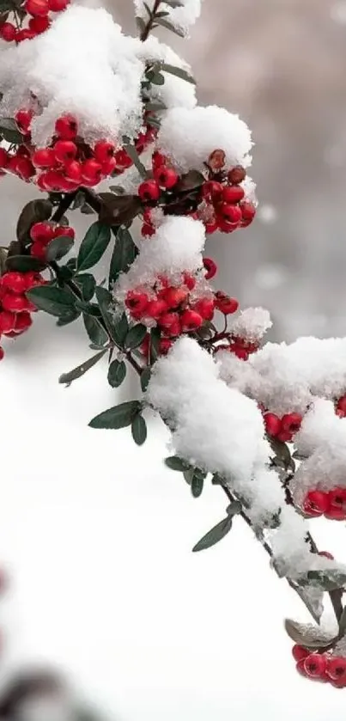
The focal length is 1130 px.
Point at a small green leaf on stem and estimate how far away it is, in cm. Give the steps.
Position in the image: (117, 416)
Endpoints: (90, 426), (140, 406)
Size in pixels = √((140 − 90)² + (426 − 406)²) = 54 px
Actual size ≈ 1.7 cm
Depth = focal length × actual size / size in pixels = 1130 × 1.7 / 54 = 35.6 cm
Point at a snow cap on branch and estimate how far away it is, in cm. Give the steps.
Position in the image: (203, 137)
Endpoints: (159, 134), (251, 140)
Size in pixels = √((251 − 159)² + (140 − 134)²) = 92 px
Actual size ≈ 2.9 cm
Depth = focal length × actual size / size in pixels = 1130 × 2.9 / 92 = 35.6 cm
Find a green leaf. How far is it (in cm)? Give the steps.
Position in the image: (122, 254)
Endpoints: (111, 286), (128, 230)
Size in pixels = √((128 − 111)² + (286 − 230)²) = 59 px
Actual size ≈ 1.9 cm
Depth = focal length × actual size / size in pixels = 1130 × 1.9 / 59 = 36.4 cm
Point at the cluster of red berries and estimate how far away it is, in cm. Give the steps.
Position in the image: (210, 198)
Endpoints: (141, 183), (254, 206)
Size in pixels = √((254 − 141)² + (206 − 183)²) = 115 px
Actual size ≈ 3.6 cm
Depth = focal length × actual size / size in pixels = 1130 × 3.6 / 115 = 35.4 cm
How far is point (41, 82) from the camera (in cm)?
33.9
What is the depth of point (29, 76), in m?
0.34
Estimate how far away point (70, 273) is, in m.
0.35
